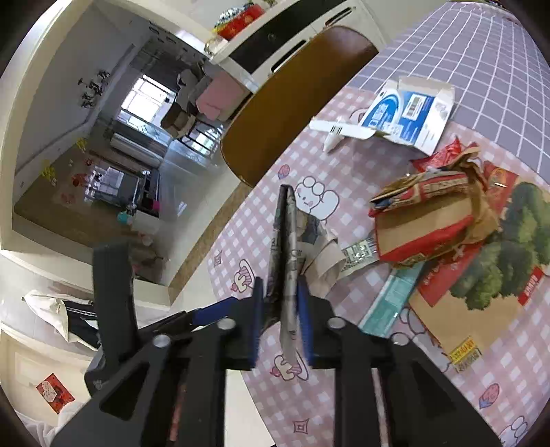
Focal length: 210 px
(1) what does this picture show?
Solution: a black gripper is reaching over a table with a checked cloth, where several crumpled wrappers and packets are lying.
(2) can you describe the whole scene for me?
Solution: a black gripper is over a table covered in a pinkish checked cloth with cartoon figures on it. crumpled packaging is scattered across the table, including a red and brown wrapper and one with broccoli printed on it. behind the table there's a brown chair and a curved opening looking into another room.
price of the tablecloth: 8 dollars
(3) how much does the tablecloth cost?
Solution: the tablecloth costs 8 dollars.
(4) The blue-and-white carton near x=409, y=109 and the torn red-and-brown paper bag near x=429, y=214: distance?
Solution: Approx. 17.4cm.
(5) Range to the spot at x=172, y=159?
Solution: Approx. 416.2cm.
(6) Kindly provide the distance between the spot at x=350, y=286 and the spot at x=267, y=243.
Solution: Approx. 14.1cm.
